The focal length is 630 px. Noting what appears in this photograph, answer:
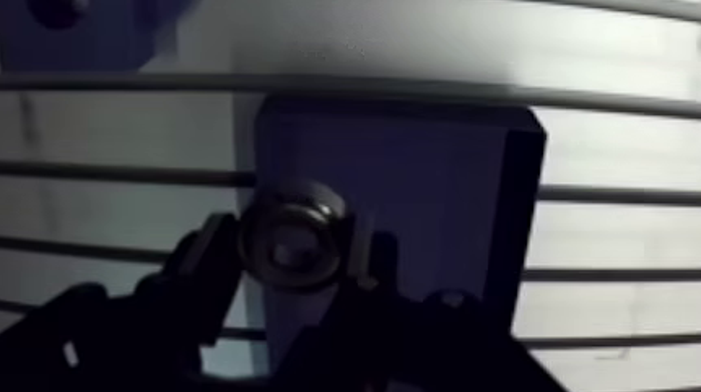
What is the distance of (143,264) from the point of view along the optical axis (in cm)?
33.6

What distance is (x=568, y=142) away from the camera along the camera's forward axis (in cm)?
29.0

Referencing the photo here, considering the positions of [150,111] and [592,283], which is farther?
[592,283]

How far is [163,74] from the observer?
0.953 ft

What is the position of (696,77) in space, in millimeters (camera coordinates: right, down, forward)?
(170, -58, 269)

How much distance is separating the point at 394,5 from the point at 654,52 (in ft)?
0.414

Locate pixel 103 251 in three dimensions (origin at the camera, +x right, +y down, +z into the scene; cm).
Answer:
(-14.2, 3.2, 33.7)

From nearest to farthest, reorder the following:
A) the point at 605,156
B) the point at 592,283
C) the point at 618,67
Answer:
1. the point at 618,67
2. the point at 605,156
3. the point at 592,283

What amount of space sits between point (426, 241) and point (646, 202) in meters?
0.120

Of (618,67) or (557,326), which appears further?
(557,326)

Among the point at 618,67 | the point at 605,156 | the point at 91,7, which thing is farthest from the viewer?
the point at 605,156

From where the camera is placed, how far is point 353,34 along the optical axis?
272 millimetres

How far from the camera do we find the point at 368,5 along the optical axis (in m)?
0.266

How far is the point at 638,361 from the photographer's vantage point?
14.00 inches

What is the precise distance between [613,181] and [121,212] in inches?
10.24

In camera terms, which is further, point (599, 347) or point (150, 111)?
point (599, 347)

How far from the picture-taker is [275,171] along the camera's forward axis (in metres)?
0.297

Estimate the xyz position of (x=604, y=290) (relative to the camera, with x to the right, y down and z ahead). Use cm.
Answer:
(14.3, 5.5, 33.1)

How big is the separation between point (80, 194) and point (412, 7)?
0.659ft

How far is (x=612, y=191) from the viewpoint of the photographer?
30.6 cm

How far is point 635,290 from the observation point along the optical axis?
330mm

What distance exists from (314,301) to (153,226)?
96mm

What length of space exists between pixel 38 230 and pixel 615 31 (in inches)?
12.90
